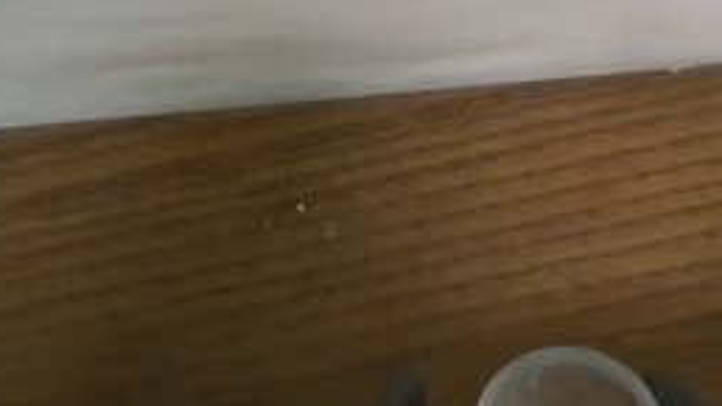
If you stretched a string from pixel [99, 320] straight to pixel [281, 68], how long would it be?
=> approx 82 mm
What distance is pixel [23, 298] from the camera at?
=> Approximately 247 mm.
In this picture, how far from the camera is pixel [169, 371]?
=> About 232 mm.
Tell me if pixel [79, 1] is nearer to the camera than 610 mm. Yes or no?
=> yes
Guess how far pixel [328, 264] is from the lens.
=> Pixel [328, 264] sits about 244 mm away.
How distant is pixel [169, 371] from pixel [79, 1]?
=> Best guess: 96 mm.
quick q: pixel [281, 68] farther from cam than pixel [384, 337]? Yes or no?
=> yes
